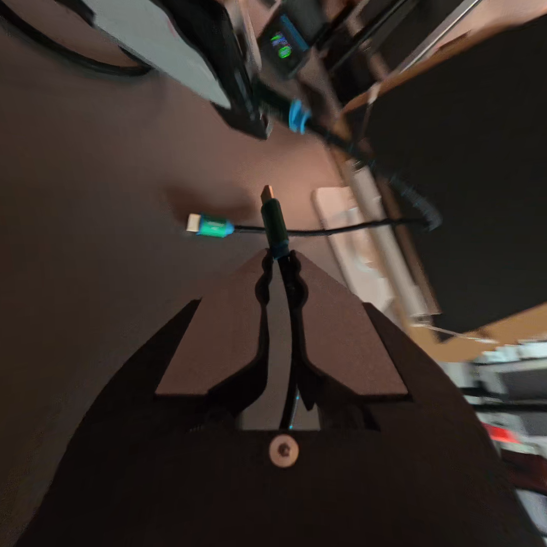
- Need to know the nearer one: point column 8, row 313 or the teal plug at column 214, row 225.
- point column 8, row 313
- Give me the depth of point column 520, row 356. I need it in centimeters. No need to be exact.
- 122cm
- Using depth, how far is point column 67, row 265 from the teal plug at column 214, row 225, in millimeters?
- 103mm
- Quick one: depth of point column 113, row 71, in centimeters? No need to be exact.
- 21cm
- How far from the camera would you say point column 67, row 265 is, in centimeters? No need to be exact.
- 15cm
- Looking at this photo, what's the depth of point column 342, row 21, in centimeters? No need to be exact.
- 222cm
